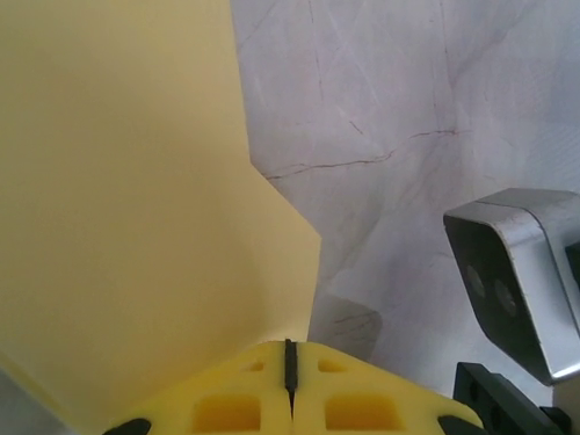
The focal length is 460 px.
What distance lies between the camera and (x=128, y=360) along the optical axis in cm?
9.0

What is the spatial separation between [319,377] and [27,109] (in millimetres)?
61

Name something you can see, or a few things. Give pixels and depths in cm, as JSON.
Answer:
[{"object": "sheet", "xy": [98, 172], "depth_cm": 7.6}]

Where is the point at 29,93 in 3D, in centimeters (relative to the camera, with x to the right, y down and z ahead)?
(-3.8, -1.8, 6.5)

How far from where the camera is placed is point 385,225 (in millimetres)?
141

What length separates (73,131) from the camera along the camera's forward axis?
7.1cm

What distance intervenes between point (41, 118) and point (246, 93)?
39 mm

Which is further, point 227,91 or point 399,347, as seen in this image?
point 399,347

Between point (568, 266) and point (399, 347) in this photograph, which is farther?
point (399, 347)

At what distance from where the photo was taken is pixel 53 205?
2.85 inches

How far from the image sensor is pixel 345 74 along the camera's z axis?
0.110 meters

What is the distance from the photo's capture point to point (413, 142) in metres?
0.139

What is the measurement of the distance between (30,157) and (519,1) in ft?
0.559

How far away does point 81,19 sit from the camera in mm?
67

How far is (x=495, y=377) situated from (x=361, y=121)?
0.326 ft

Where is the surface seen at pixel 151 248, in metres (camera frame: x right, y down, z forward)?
(-0.026, 0.006, 0.087)

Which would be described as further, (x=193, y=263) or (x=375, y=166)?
(x=375, y=166)

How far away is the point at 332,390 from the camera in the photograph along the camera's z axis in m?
0.071
